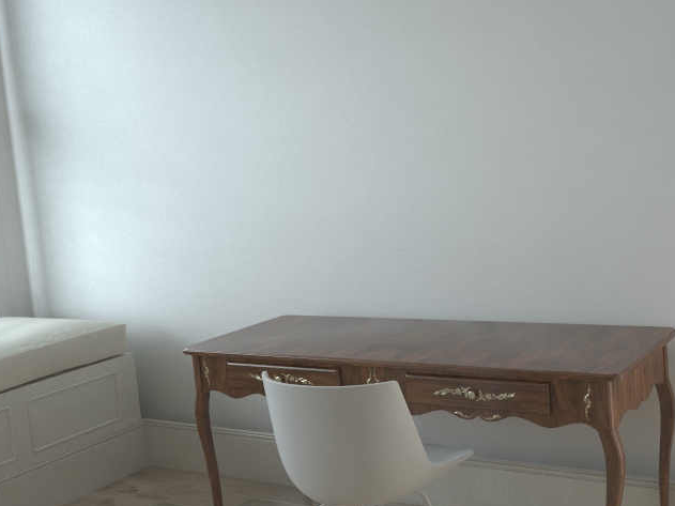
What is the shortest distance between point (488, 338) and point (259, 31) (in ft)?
4.85

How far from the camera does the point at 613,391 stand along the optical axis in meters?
2.30

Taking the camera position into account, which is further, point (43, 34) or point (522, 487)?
point (43, 34)

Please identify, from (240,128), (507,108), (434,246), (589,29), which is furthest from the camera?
(240,128)

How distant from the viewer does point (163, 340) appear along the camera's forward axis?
4.02 m

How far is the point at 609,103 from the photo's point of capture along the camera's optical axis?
2795mm

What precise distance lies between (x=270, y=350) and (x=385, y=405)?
0.76m

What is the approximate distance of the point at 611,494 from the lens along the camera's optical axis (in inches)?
91.3

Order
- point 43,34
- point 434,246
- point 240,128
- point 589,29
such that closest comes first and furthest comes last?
point 589,29 → point 434,246 → point 240,128 → point 43,34

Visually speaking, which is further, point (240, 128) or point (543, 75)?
point (240, 128)

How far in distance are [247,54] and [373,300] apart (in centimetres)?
103

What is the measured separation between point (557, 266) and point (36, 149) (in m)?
2.48

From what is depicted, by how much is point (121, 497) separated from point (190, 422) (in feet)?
1.45

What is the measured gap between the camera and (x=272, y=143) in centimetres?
354

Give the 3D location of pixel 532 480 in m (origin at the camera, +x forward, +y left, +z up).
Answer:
(3.02, -0.62, -0.73)

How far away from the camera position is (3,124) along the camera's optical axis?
14.3 ft

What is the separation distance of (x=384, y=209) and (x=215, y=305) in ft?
2.97

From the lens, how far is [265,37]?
3.48m

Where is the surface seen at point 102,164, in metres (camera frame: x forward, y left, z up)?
(4.07, 0.99, 0.38)

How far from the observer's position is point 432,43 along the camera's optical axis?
310 cm

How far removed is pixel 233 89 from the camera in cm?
360

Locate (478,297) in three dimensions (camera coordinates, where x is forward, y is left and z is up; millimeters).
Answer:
(3141, -471, -150)

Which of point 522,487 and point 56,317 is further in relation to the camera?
point 56,317
